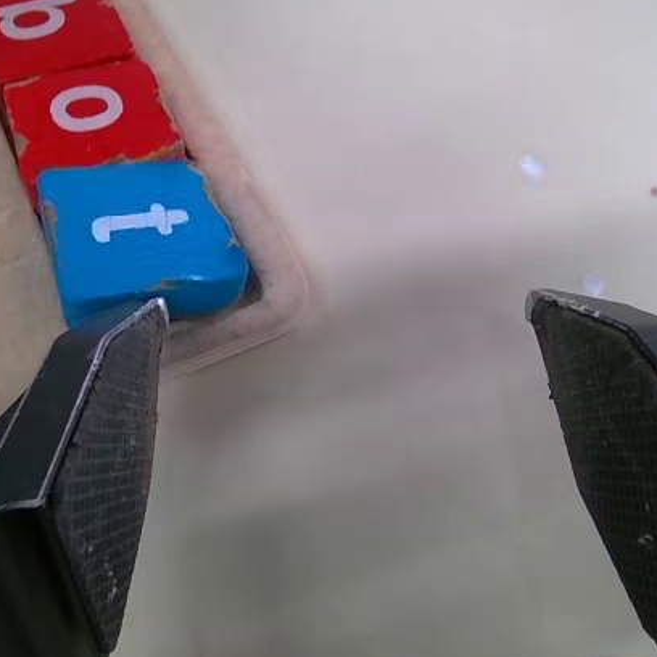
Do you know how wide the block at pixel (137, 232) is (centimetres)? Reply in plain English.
The real-world width of the block at pixel (137, 232) is close to 3.1 cm.
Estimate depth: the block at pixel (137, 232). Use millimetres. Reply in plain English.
From the viewpoint of this photo, the block at pixel (137, 232) is 109 mm away.
